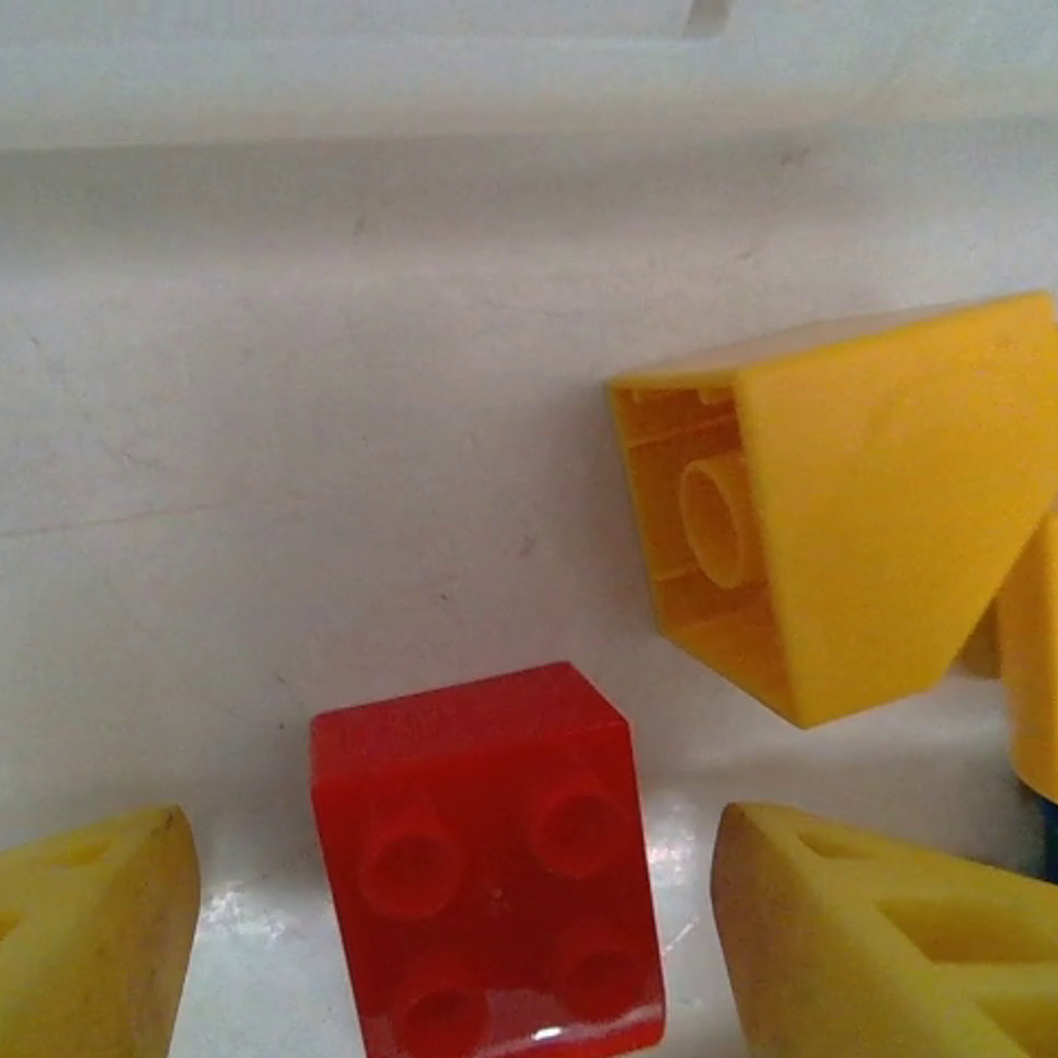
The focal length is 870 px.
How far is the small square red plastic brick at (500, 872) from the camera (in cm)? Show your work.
Real size: about 3.0 cm
Edge pixels: (334, 896), (644, 852)
Apparent size = sqrt((644 - 334)^2 + (896 - 852)^2) = 313 px
Depth = focal length * real size / apparent size = 870 * 3.0 / 313 = 8.3 cm
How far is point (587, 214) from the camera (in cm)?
9.5
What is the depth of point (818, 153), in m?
0.10
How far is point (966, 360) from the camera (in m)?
0.07
